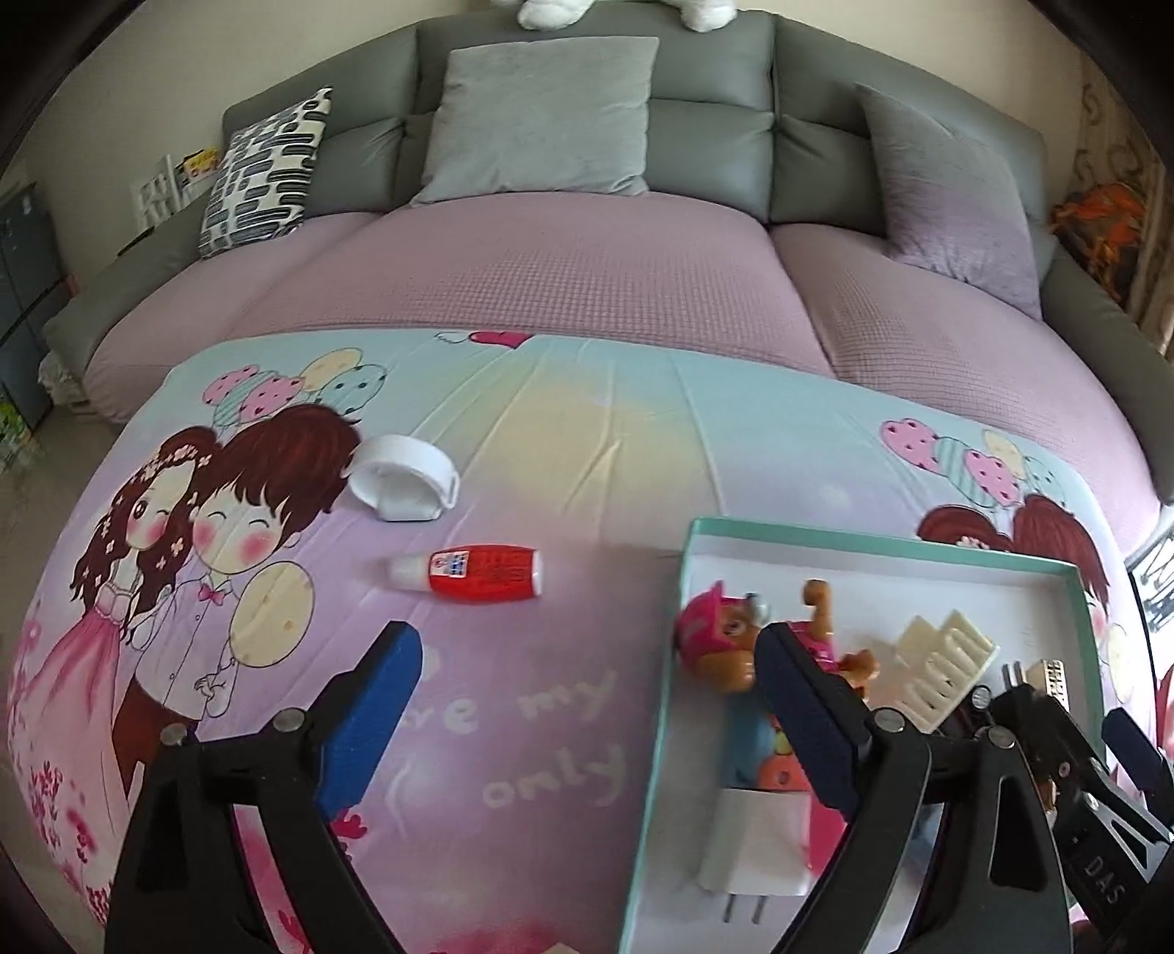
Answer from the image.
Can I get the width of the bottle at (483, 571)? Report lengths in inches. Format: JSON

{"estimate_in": 1.0}

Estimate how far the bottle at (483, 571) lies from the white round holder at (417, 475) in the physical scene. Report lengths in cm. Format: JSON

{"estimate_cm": 6.0}

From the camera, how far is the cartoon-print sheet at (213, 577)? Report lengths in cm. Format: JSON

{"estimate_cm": 21.2}

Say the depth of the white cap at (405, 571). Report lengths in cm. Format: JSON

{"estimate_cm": 20.5}

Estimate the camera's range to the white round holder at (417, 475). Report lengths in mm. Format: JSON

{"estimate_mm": 214}

